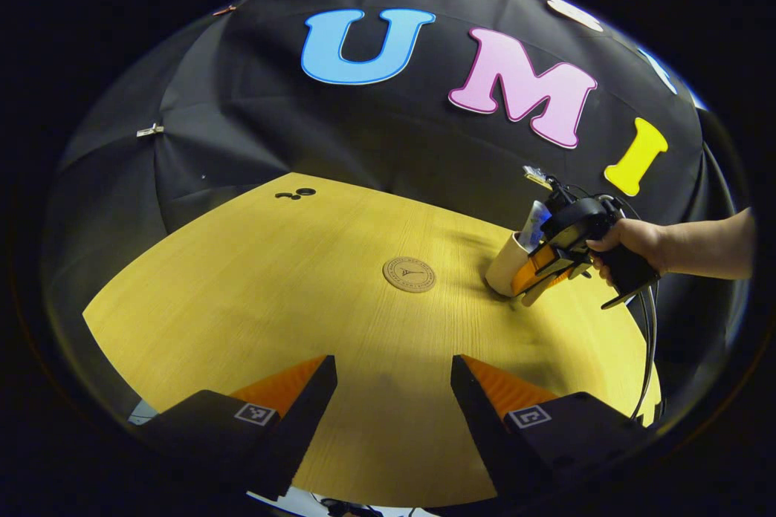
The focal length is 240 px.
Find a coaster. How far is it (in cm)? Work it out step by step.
Location: (409, 273)
Endpoints: (382, 269), (436, 280)
Apparent size = sqrt((436 - 382)**2 + (280 - 269)**2) = 55 px
Actual size ~ 9.0 cm
Distance from the camera = focal length * actual size / apparent size = 240 * 9.0 / 55 = 39.3 cm
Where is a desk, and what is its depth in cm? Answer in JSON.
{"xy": [256, 294], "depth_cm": 26.9}
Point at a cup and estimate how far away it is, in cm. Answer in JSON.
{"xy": [505, 264], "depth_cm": 36.2}
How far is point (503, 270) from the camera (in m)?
0.366
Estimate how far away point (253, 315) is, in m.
0.241
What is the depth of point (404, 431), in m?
0.168
